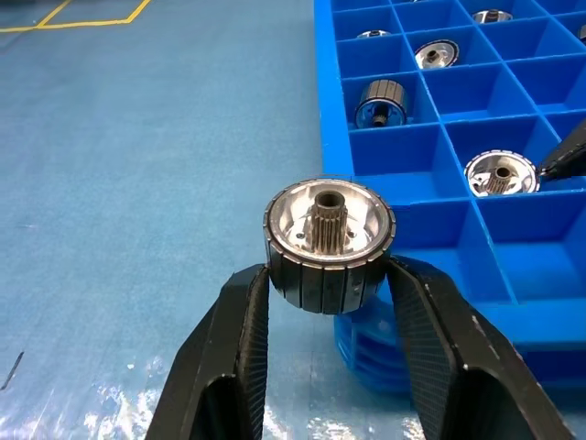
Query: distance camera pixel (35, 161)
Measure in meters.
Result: 0.273 m
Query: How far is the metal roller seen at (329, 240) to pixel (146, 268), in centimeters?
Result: 13.9 cm
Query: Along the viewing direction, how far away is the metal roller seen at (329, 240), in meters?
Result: 0.091 m
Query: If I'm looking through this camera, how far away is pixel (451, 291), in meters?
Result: 0.074 m
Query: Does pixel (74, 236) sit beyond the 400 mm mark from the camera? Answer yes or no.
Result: No
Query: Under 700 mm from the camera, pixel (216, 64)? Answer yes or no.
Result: Yes
